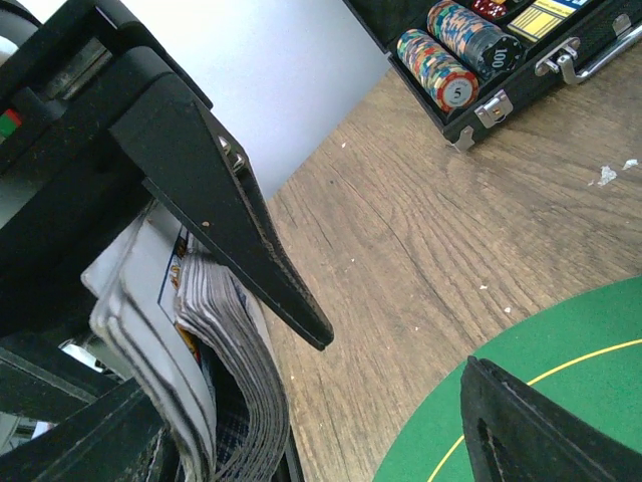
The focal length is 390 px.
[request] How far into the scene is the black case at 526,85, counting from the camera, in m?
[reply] 0.321 m.
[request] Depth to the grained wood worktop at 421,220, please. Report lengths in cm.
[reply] 37.0 cm.
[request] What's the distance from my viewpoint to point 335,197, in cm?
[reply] 48.6 cm.
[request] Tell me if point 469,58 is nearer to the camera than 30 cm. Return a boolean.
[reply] False
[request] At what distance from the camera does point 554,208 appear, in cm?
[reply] 28.6 cm.
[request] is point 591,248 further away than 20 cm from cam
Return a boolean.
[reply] True
